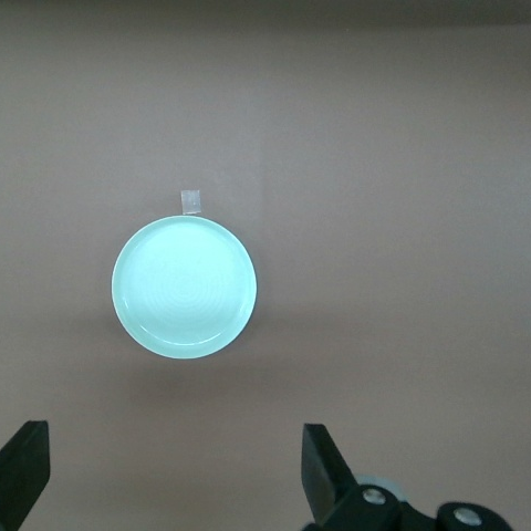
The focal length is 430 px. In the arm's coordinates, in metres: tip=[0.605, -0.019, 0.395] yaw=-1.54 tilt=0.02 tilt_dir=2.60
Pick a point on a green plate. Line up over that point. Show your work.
Green plate: at (184, 281)
Where the gripper would land: (199, 285)
Gap right in the picture: about -0.021 m
Gap up in the picture: about 0.005 m
Picture right, in the arm's axes = (cos(yaw), sin(yaw)) = (cos(-1.54), sin(-1.54)) = (0.031, -1.000)
Picture up, in the arm's axes = (-sin(yaw), cos(yaw)) = (1.000, 0.031)
Move = gap right * picture right + gap up * picture up = -0.021 * (0.031, -1.000) + 0.005 * (1.000, 0.031) = (0.004, 0.021) m
Goal = tip + move = (0.605, -0.019) + (0.004, 0.021) = (0.609, 0.002) m
Length of the move = sqrt(0.004^2 + 0.021^2) = 0.021 m
Lined up to begin with (within 0.02 m)? 0.021 >= 0.02, so no
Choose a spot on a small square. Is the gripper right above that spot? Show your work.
Small square: at (189, 196)
Where the gripper would land: (199, 285)
Gap right in the picture: about -0.011 m
Gap up in the picture: about 0.115 m
Picture right, in the arm's axes = (cos(yaw), sin(yaw)) = (cos(-1.54), sin(-1.54)) = (0.031, -1.000)
Picture up, in the arm's axes = (-sin(yaw), cos(yaw)) = (1.000, 0.031)
Move = gap right * picture right + gap up * picture up = -0.011 * (0.031, -1.000) + 0.115 * (1.000, 0.031) = (0.115, 0.015) m
Goal = tip + move = (0.605, -0.019) + (0.115, 0.015) = (0.720, -0.004) m
Length of the move = sqrt(0.115^2 + 0.015^2) = 0.116 m
Lined up (within 0.02 m)? 0.116 >= 0.02, so no
